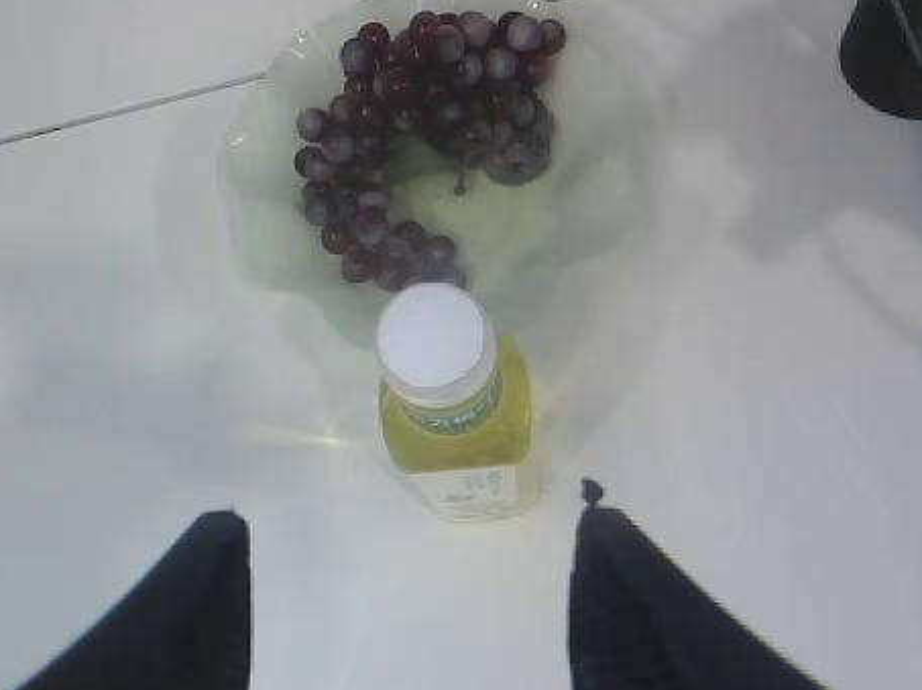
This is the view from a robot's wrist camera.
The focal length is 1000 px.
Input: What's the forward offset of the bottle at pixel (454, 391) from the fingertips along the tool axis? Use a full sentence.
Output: To be level with the bottle at pixel (454, 391), the gripper must still advance 205 mm.
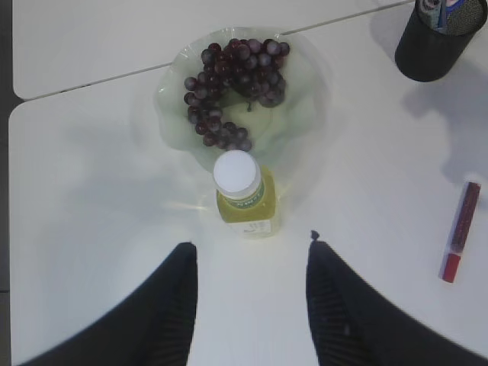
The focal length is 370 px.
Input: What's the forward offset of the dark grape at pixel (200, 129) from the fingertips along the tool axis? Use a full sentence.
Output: To be level with the dark grape at pixel (200, 129), the gripper must still advance 418 mm.
